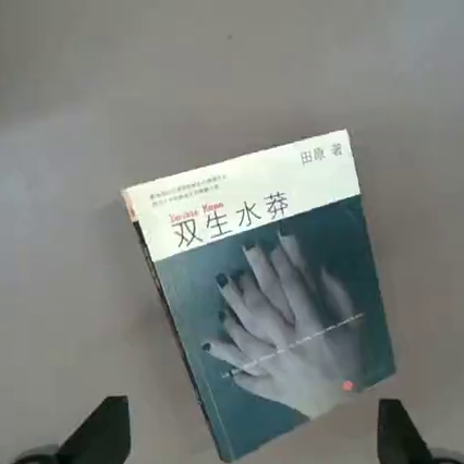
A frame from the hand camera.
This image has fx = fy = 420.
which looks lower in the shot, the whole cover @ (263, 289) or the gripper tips the gripper tips
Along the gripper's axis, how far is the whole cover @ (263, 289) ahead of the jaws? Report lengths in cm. 15.9
